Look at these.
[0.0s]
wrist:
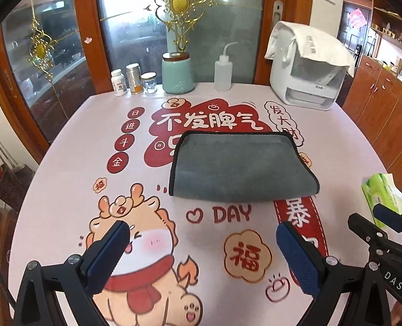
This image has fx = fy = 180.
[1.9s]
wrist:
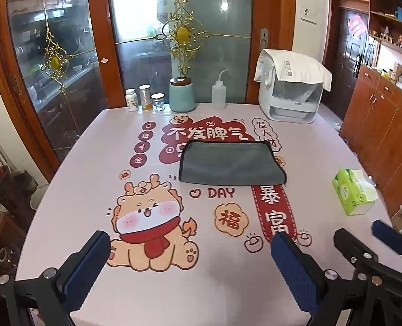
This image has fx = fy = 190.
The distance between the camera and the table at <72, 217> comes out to sixteen inches.
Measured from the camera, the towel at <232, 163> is twenty-two inches away.
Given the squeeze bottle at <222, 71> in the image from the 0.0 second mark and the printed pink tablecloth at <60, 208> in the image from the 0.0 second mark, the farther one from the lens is the squeeze bottle.
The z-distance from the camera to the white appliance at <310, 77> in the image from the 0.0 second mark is eighteen inches.
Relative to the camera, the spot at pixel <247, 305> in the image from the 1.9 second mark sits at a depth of eleven inches.
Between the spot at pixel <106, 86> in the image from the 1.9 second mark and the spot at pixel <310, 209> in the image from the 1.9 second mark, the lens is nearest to the spot at pixel <310, 209> in the image from the 1.9 second mark.
